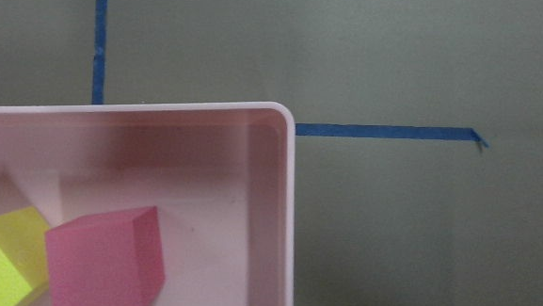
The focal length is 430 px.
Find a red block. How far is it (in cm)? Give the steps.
Position in the image: (105, 262)
Endpoints: (49, 272), (161, 257)
Size in pixels = √((161 − 49)² + (272 − 257)²) = 113 px
Actual size ≈ 7.9 cm
Distance from the camera = focal length × actual size ÷ size in pixels = 430 × 7.9 ÷ 113 = 30.1 cm
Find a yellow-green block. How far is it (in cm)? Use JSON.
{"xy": [3, 273], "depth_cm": 29.9}
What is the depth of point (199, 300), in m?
0.350
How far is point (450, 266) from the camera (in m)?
0.341
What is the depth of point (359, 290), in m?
0.345
